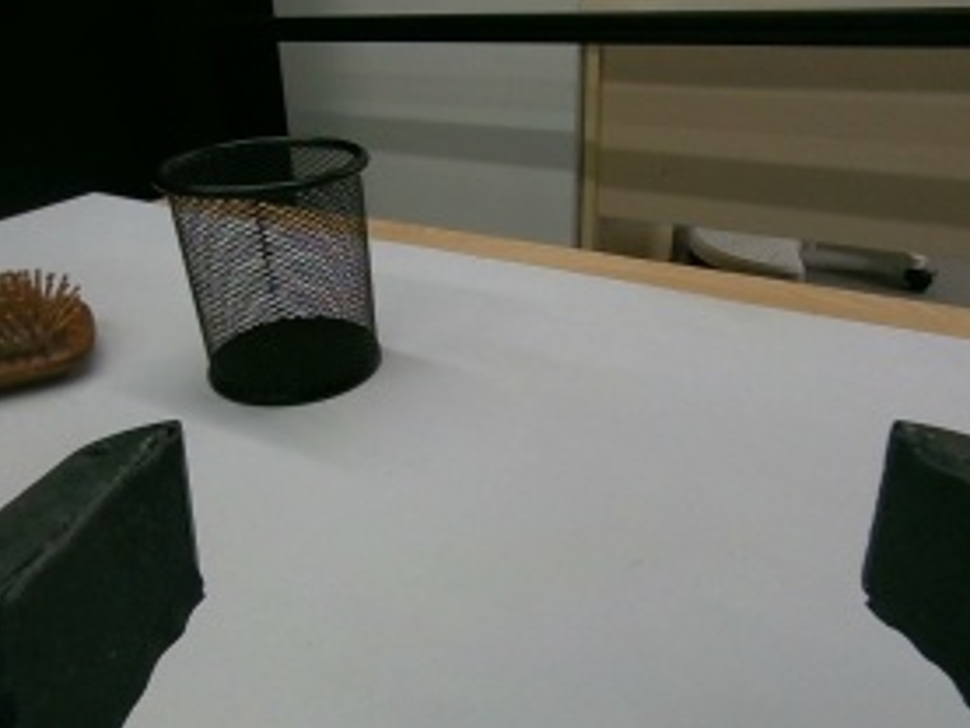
Question: Next: overall length of the cup. In centimeters, please.
Answer: About 12.3 cm.

Question: Tell me the width of the cup in the real world. In centimeters, please.
Answer: About 7.5 cm.

Question: From where this photo was taken, how far away is the cup, in centimeters?
Answer: About 28.9 cm.

